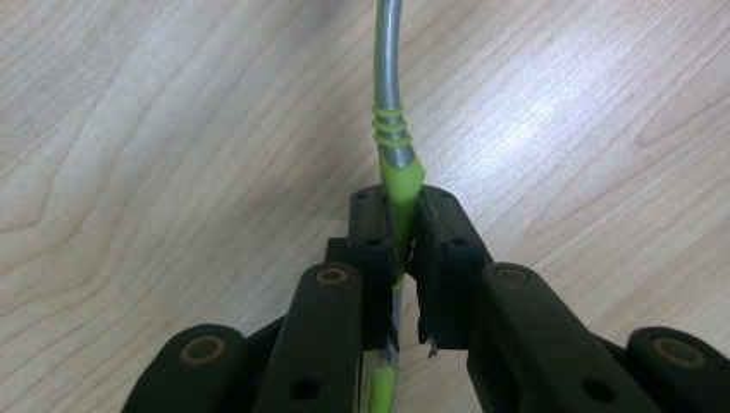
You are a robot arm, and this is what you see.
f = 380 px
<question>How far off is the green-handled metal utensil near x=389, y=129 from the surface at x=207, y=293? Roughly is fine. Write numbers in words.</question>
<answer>Ninety millimetres.</answer>
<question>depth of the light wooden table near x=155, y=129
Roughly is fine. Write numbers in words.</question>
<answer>One hundred nineteen millimetres.</answer>
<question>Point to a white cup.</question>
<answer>Not in view.</answer>
